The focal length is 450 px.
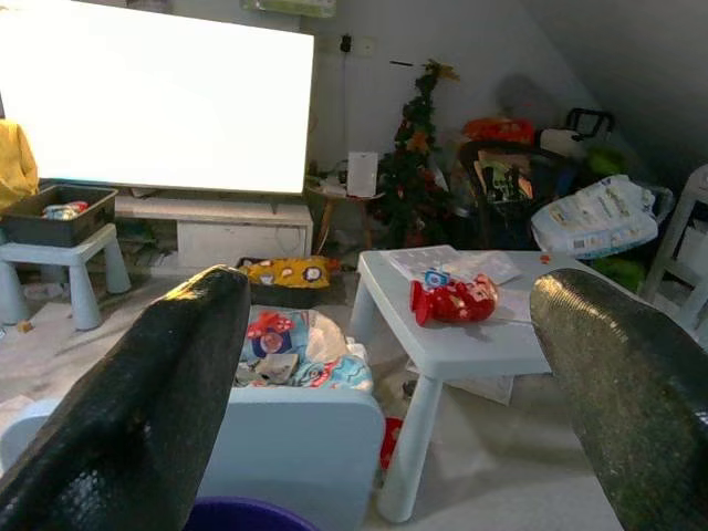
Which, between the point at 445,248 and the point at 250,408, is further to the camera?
the point at 445,248

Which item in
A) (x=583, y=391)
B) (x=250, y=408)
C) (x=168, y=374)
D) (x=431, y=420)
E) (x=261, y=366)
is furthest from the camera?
(x=261, y=366)

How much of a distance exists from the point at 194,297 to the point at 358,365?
0.998 m

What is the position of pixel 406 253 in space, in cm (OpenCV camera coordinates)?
(15.5, -0.4, 129.0)

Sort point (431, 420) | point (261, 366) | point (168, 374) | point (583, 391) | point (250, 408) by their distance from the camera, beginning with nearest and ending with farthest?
point (168, 374)
point (583, 391)
point (250, 408)
point (431, 420)
point (261, 366)

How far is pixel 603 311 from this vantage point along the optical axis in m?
0.078

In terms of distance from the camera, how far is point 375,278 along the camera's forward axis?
1146 millimetres

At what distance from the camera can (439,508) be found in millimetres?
1077

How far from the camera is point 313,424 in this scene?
19.07 inches

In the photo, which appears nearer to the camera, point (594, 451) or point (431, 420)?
point (594, 451)

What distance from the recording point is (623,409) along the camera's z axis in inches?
2.78

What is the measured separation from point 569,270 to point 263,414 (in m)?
0.430

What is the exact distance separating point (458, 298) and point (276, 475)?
57.7cm

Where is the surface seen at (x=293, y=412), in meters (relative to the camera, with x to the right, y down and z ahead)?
(-0.061, 0.165, 0.476)

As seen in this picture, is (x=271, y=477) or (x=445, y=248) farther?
(x=445, y=248)

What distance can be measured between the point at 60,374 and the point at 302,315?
0.724 metres

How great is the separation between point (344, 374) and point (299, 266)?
2.614ft

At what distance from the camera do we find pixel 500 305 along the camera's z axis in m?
1.081

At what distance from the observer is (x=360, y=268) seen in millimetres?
1254

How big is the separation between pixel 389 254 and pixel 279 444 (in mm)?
836

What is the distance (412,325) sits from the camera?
3.158 ft

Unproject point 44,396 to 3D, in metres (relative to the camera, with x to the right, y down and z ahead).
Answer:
(-0.843, 0.390, 1.244)

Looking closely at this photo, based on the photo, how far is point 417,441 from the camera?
940 mm
